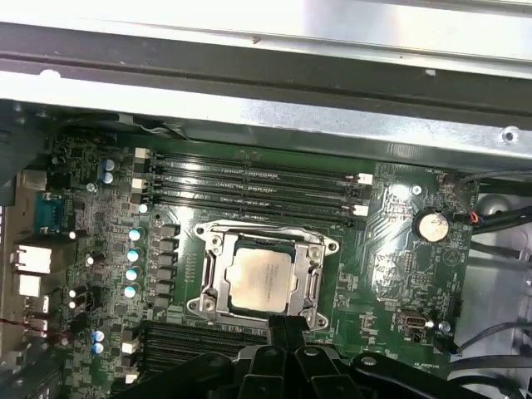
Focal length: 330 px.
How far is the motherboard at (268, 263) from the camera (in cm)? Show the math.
Actual size ~ 28.7 cm
Endpoints: (65, 263), (465, 263)
Size in pixels = 465 - 65 = 400 px
Depth = focal length * actual size / size in pixels = 330 * 28.7 / 400 = 23.7 cm
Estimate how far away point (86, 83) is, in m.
0.083
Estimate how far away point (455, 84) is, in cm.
7.8
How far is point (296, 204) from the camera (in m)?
0.232
